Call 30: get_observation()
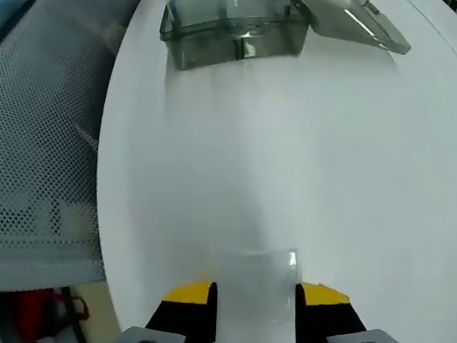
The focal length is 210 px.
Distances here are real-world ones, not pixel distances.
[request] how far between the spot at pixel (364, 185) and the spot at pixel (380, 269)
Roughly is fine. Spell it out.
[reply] sixty-two millimetres
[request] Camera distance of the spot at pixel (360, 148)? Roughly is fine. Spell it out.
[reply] one hundred thirty-one millimetres
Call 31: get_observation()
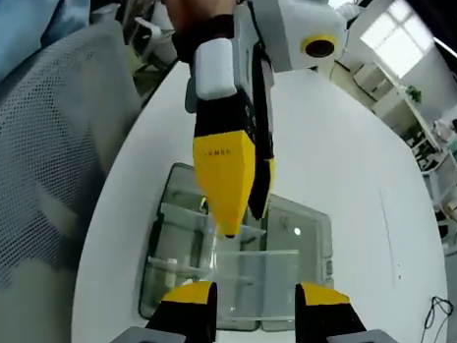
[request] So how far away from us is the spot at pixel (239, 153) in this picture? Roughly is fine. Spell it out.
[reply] eighty-five millimetres
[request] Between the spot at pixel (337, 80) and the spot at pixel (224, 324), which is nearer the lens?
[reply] the spot at pixel (224, 324)
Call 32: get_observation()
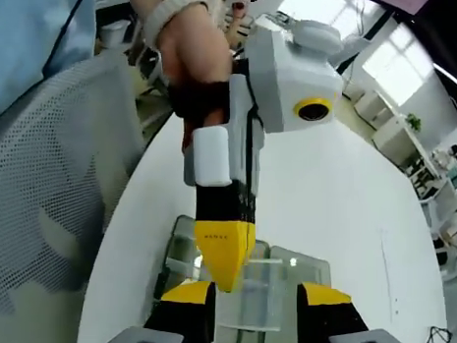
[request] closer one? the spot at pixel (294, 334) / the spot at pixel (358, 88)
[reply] the spot at pixel (294, 334)
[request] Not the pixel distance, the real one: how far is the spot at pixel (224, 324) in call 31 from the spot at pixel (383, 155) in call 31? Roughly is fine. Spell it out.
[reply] seven hundred six millimetres
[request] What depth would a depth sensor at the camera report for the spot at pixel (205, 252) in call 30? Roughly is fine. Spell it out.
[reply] one hundred twenty-four millimetres
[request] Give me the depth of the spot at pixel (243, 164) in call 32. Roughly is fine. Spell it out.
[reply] one hundred twenty-two millimetres
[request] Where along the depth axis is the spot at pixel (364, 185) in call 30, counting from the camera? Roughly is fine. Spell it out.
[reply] one hundred twenty-three millimetres
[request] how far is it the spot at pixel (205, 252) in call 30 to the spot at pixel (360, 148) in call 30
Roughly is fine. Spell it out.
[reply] one hundred thirty-two millimetres
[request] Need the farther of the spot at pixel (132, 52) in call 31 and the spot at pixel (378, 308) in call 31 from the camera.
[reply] the spot at pixel (132, 52) in call 31
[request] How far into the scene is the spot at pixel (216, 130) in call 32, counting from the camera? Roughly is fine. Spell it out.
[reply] one hundred nine millimetres
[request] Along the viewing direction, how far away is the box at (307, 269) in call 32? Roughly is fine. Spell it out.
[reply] two hundred fifty-five millimetres
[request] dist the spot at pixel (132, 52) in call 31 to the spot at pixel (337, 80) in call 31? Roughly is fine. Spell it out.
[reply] three thousand one hundred ninety-eight millimetres
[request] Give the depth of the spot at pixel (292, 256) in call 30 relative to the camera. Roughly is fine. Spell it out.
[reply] one hundred seventeen millimetres
